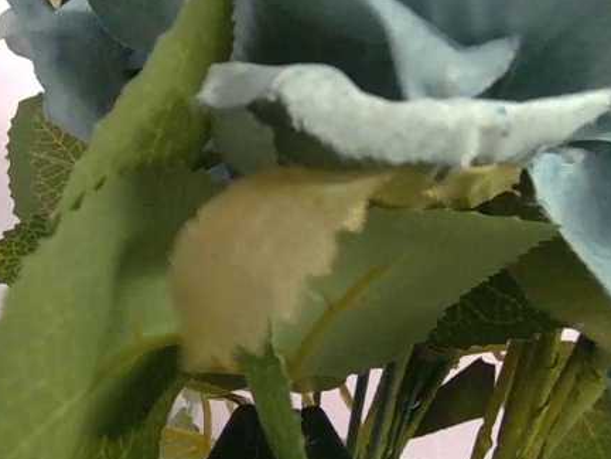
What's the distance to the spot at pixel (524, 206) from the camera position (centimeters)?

About 8.2 centimeters from the camera.

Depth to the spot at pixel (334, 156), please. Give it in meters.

I'd estimate 0.068 meters.

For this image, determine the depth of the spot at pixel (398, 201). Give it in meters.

Roughly 0.073 meters from the viewpoint.

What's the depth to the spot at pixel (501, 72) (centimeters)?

The camera is 7.4 centimeters from the spot at pixel (501, 72).

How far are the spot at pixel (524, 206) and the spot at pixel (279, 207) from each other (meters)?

That's roughly 0.034 meters.

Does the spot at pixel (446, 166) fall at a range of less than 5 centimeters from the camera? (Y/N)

N.

